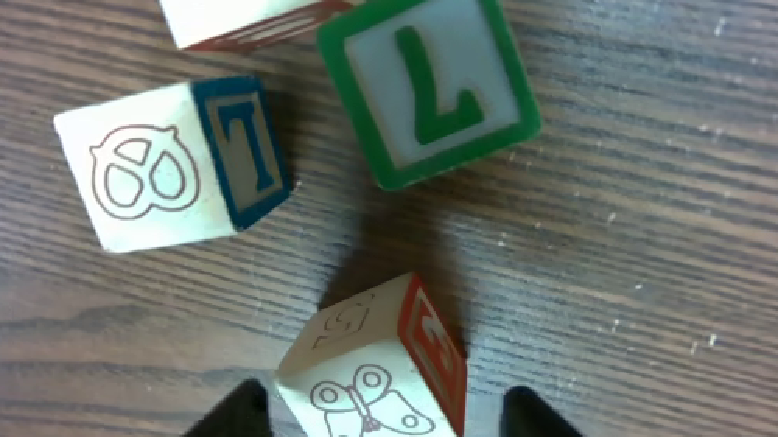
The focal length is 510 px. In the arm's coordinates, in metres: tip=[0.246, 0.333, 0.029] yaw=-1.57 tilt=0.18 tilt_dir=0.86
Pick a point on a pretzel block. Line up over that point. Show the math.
Pretzel block: at (153, 173)
Going straight down, the gripper lands at: (401, 394)
Offset right in the picture ≈ -0.047 m
Offset up in the picture ≈ 0.043 m
Picture right, in the arm's axes = (cos(yaw), sin(yaw)) = (cos(-1.57), sin(-1.57)) = (0.001, -1.000)
Picture up, in the arm's axes = (-sin(yaw), cos(yaw)) = (1.000, 0.001)
Move = offset right · picture right + offset up · picture up = -0.047 · (0.001, -1.000) + 0.043 · (1.000, 0.001) = (0.043, 0.047) m
Target = tip + move = (0.246, 0.333) + (0.043, 0.047) = (0.289, 0.380) m
Distance to move = √(0.043² + 0.047²) = 0.064 m
Lined up before the move (within 0.02 m)? 0.064 ≥ 0.02, so no
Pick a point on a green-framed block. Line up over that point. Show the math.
Green-framed block: at (427, 73)
Going straight down, the gripper lands at: (401, 394)
Offset right in the picture ≈ 0.004 m
Offset up in the picture ≈ 0.061 m
Picture right, in the arm's axes = (cos(yaw), sin(yaw)) = (cos(-1.57), sin(-1.57)) = (0.001, -1.000)
Picture up, in the arm's axes = (-sin(yaw), cos(yaw)) = (1.000, 0.001)
Move = offset right · picture right + offset up · picture up = 0.004 · (0.001, -1.000) + 0.061 · (1.000, 0.001) = (0.061, -0.004) m
Target = tip + move = (0.246, 0.333) + (0.061, -0.004) = (0.307, 0.329) m
Distance to move = √(0.061² + (-0.004)²) = 0.061 m
Lined up before the move (within 0.02 m)? 0.061 ≥ 0.02, so no
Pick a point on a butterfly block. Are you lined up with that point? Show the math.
Butterfly block: at (371, 391)
Going straight down, the gripper lands at: (401, 394)
Offset right in the picture ≈ -0.006 m
Offset up in the picture ≈ 0.000 m
Picture right, in the arm's axes = (cos(yaw), sin(yaw)) = (cos(-1.57), sin(-1.57)) = (0.001, -1.000)
Picture up, in the arm's axes = (-sin(yaw), cos(yaw)) = (1.000, 0.001)
Move = offset right · picture right + offset up · picture up = -0.006 · (0.001, -1.000) + 0.000 · (1.000, 0.001) = (0.000, 0.006) m
Target = tip + move = (0.246, 0.333) + (0.000, 0.006) = (0.246, 0.339) m
Distance to move = √(0.000² + 0.006²) = 0.006 m
Lined up (within 0.02 m)? 0.006 < 0.02, so yes
